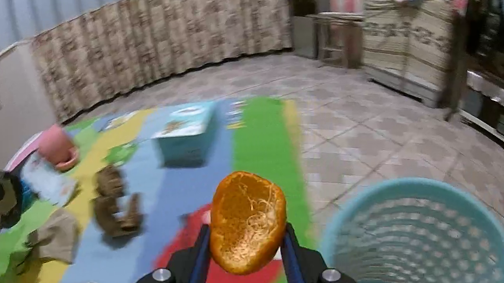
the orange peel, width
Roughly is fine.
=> 34 mm or so.
